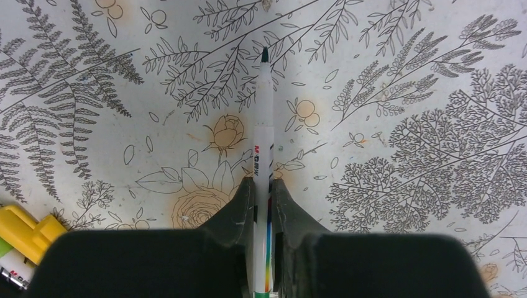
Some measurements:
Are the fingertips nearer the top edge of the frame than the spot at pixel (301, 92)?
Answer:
No.
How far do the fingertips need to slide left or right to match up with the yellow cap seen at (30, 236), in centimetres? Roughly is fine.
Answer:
Left: 13 centimetres.
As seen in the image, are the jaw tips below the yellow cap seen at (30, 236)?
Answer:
No.
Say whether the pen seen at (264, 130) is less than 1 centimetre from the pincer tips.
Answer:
No.
